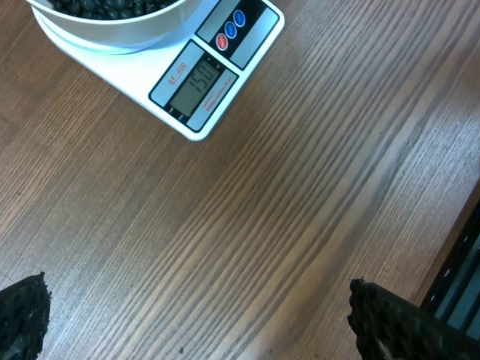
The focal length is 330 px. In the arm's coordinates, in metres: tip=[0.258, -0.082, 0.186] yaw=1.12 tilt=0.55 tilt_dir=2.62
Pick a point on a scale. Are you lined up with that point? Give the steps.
Scale: pixel (182, 76)
Where the gripper would land: (196, 239)
Gap right in the picture ≈ -0.015 m
Gap up in the picture ≈ 0.143 m
Picture right, in the arm's axes = (cos(yaw), sin(yaw)) = (cos(1.12), sin(1.12)) = (0.436, 0.900)
Picture up, in the arm's axes = (-sin(yaw), cos(yaw)) = (-0.900, 0.436)
Move = gap right × picture right + gap up × picture up = -0.015 × (0.436, 0.900) + 0.143 × (-0.900, 0.436) = (-0.135, 0.049) m
Goal = tip + move = (0.258, -0.082) + (-0.135, 0.049) = (0.123, -0.033) m
Length of the move = √((-0.135)² + 0.049²) = 0.144 m
Lined up (within 0.02 m)? 0.144 ≥ 0.02, so no
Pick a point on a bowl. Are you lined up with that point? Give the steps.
Bowl: pixel (138, 31)
Where the gripper would land: (196, 239)
Gap right in the picture ≈ -0.041 m
Gap up in the picture ≈ 0.141 m
Picture right, in the arm's axes = (cos(yaw), sin(yaw)) = (cos(1.12), sin(1.12)) = (0.436, 0.900)
Picture up, in the arm's axes = (-sin(yaw), cos(yaw)) = (-0.900, 0.436)
Move = gap right × picture right + gap up × picture up = -0.041 × (0.436, 0.900) + 0.141 × (-0.900, 0.436) = (-0.145, 0.025) m
Goal = tip + move = (0.258, -0.082) + (-0.145, 0.025) = (0.113, -0.057) m
Length of the move = √((-0.145)² + 0.025²) = 0.147 m
Lined up (within 0.02 m)? 0.147 ≥ 0.02, so no
